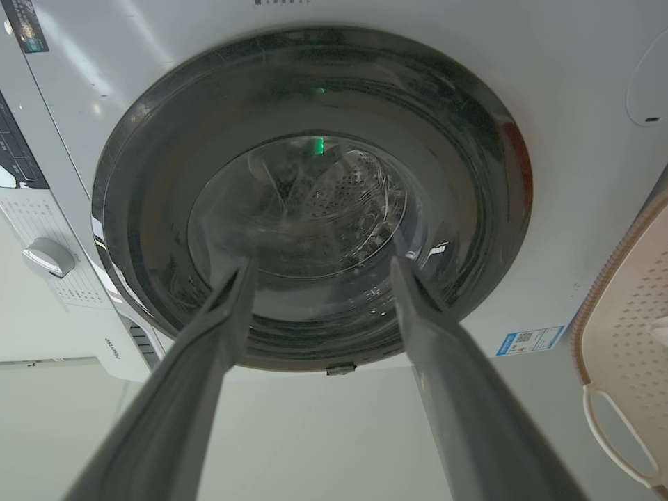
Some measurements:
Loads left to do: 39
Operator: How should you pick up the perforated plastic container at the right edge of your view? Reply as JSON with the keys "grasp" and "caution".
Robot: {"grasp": "Close the gripper on the rim or the looped handle", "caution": "Keep it level and lift gently so that nothing inside falls out"}
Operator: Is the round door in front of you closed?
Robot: Yes, the round door is closed.
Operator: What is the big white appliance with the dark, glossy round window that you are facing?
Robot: It is a front-loading washing machine.
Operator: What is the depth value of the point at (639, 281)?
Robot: About 42.3 cm from the camera.
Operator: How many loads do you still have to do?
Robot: You still have 39 loads to do.
